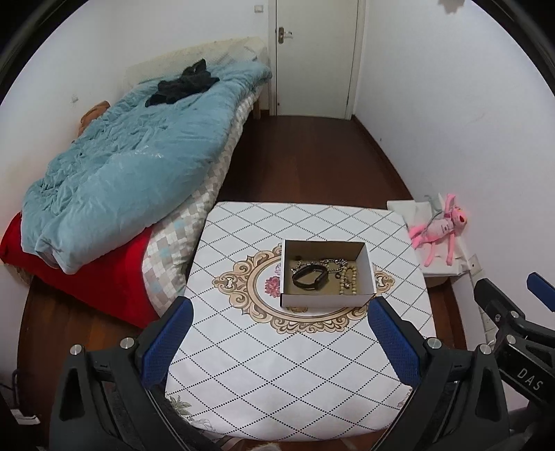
camera range to the patterned cloth at (277,374) ... 320 millimeters.
camera range to the red cover at (103,278) ... 400 millimeters.
camera range to the small open white cardboard box at (326,298) ... 357 millimeters.
